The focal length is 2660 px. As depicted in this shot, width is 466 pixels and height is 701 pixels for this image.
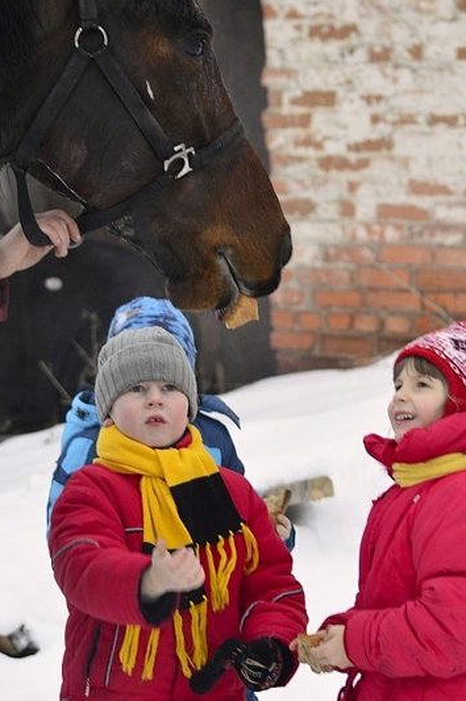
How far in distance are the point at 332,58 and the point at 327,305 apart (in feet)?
3.87

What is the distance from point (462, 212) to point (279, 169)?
3.25ft

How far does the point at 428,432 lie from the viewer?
14.9ft

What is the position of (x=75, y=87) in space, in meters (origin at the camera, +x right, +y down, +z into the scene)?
(-0.28, -0.47, 4.79)

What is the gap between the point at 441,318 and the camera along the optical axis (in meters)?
11.8

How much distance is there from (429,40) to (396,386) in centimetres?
679

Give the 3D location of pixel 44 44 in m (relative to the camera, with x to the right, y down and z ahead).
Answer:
(-0.33, -0.54, 4.72)

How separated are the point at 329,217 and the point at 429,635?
7877 mm

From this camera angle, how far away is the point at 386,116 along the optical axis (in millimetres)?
11708

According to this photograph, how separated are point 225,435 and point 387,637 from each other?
170cm

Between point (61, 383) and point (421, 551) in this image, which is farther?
point (61, 383)

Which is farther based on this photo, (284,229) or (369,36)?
(369,36)

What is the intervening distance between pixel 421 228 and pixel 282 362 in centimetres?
116

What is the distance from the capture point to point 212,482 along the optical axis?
482 centimetres

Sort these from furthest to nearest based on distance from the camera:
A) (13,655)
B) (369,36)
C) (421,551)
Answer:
(369,36), (13,655), (421,551)

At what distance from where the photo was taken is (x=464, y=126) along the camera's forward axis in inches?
453

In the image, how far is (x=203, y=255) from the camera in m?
5.07

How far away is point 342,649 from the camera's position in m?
4.45

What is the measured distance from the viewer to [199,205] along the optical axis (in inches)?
200

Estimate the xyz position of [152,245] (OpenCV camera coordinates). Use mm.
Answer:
(-156, -202, 5113)

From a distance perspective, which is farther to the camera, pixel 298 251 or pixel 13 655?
pixel 298 251

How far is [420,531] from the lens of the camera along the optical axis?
4.51 metres

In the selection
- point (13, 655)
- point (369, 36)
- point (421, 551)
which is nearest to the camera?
point (421, 551)
